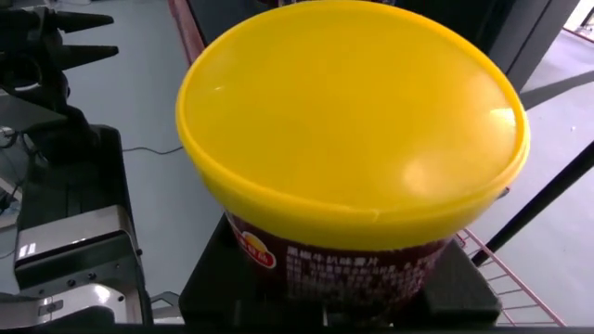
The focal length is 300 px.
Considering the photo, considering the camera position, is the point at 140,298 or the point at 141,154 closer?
the point at 140,298

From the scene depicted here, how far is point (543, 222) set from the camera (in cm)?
137.1

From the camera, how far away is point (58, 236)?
450 millimetres

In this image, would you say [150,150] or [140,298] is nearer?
[140,298]

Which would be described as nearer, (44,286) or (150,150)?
(44,286)

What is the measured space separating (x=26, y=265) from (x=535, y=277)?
158.6cm

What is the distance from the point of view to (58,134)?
1.630ft

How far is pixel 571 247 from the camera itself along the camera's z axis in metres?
1.291

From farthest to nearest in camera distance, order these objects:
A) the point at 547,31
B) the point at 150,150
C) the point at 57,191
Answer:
the point at 150,150, the point at 57,191, the point at 547,31

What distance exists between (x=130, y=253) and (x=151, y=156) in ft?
4.383

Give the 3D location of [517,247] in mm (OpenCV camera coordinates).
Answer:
(947, 348, 1305)

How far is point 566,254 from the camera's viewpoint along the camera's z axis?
1.272m

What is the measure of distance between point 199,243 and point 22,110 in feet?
3.200

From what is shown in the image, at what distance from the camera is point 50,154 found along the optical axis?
0.512 meters

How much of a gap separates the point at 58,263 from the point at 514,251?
60.92 inches

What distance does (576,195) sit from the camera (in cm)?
144.7

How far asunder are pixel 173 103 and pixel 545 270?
2070mm

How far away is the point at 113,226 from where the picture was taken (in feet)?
1.522

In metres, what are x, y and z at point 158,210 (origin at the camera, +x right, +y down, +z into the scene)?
(-0.656, 0.210, 1.453)

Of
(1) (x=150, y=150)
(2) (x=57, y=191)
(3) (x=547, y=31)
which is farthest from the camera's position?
(1) (x=150, y=150)

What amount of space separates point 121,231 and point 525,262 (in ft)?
4.882

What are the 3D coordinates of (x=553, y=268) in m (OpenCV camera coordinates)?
(1.046, 0.417, 1.240)

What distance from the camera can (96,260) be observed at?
0.450 meters
